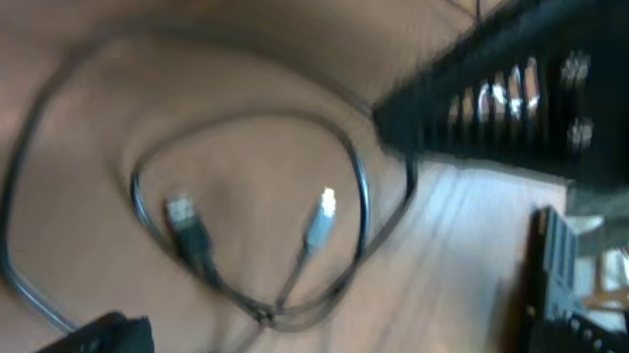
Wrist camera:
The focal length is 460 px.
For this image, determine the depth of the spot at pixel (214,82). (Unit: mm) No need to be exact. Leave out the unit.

311

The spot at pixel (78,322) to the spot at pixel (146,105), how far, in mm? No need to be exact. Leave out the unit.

124

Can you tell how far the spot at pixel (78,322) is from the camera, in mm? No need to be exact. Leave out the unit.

214

